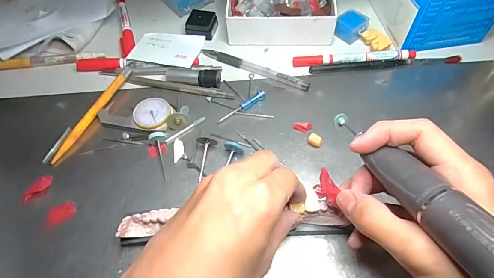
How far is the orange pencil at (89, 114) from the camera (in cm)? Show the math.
Opposite edges: (130, 68), (50, 164)
Actual size across the view ≈ 12.9 cm
Size in the image = sqrt((130 - 50)^2 + (164 - 68)^2) = 125 px
Focal length ≈ 330 px
Distance = focal length * actual size / size in the image = 330 * 12.9 / 125 = 34.1 cm
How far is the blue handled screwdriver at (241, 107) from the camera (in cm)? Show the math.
Opposite edges: (217, 122), (265, 93)
Actual size across the view ≈ 5.8 cm
Size in the image = sqrt((265 - 217)^2 + (122 - 93)^2) = 56 px
Distance = focal length * actual size / size in the image = 330 * 5.8 / 56 = 34.2 cm
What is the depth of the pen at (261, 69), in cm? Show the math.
Opposite edges: (201, 50), (309, 87)
Actual size across the view ≈ 13.0 cm
Size in the image = sqrt((309 - 201)^2 + (87 - 50)^2) = 114 px
Distance = focal length * actual size / size in the image = 330 * 13.0 / 114 = 37.6 cm
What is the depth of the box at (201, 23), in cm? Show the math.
Opposite edges: (185, 24), (218, 24)
Actual size across the view ≈ 4.1 cm
Size in the image = 218 - 185 = 33 px
Distance = focal length * actual size / size in the image = 330 * 4.1 / 33 = 41.0 cm
